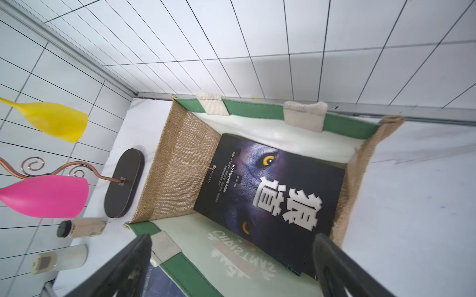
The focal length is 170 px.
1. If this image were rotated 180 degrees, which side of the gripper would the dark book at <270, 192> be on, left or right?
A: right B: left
B
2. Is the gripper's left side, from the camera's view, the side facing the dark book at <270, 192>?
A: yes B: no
B
